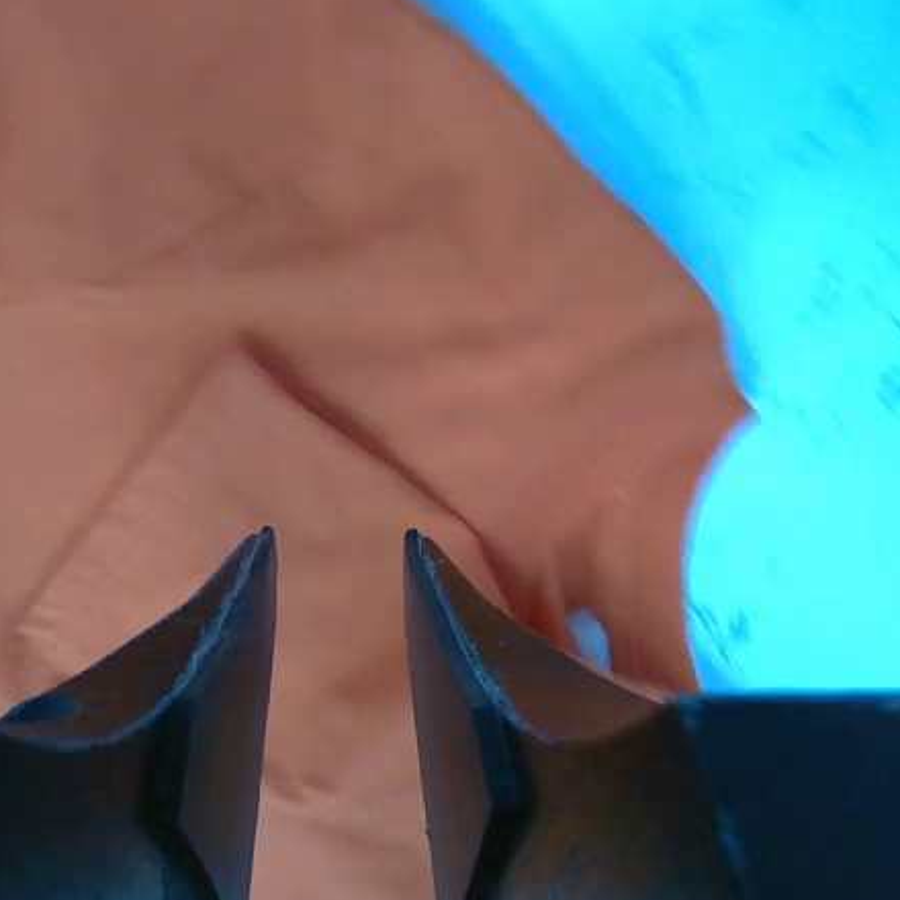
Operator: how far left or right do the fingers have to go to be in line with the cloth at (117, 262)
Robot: 6.2cm to the left
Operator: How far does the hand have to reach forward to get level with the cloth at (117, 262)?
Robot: Around 10.4cm
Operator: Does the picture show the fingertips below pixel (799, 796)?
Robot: No
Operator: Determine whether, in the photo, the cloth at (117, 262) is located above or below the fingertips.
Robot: Above
